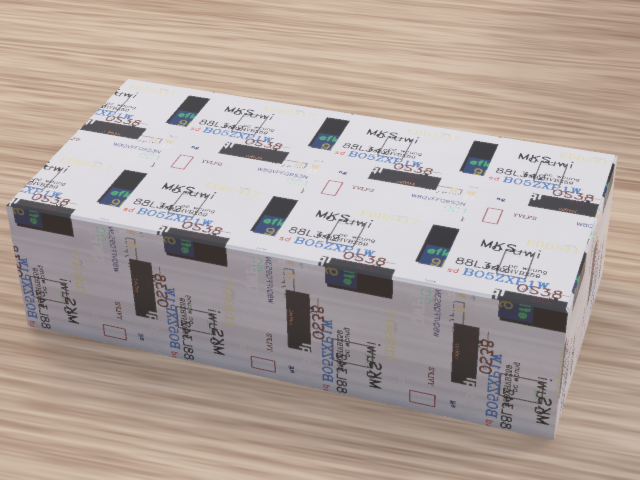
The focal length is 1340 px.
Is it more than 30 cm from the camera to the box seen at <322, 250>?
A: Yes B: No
A: Yes
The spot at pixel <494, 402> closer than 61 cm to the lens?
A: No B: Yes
B: Yes
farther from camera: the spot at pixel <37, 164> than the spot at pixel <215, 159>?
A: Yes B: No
A: Yes
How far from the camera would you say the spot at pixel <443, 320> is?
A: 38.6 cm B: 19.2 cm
A: 38.6 cm
